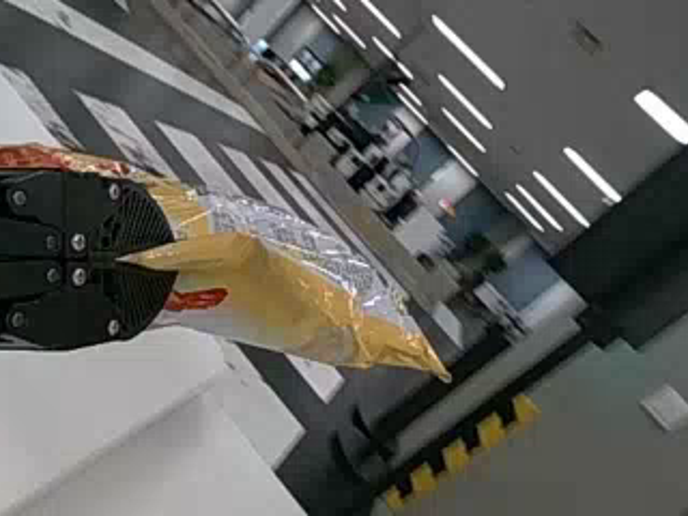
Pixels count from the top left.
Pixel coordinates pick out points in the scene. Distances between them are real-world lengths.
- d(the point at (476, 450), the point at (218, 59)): 7.0 meters.
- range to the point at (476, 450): 2.0 meters.
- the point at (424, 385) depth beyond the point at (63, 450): 2.2 meters.
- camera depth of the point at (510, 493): 2.0 meters.
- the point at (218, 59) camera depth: 7.2 meters.
